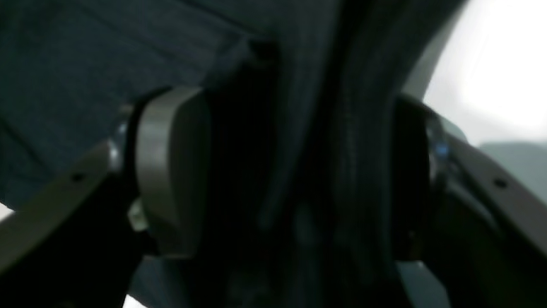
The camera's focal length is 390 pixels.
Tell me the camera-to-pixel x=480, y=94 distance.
9.1 cm.

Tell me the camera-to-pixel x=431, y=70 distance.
8.9 cm.

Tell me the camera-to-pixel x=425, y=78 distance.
9.0 cm.

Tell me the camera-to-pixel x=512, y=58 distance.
8.6 cm.

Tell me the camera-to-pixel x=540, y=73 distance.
8.3 cm.

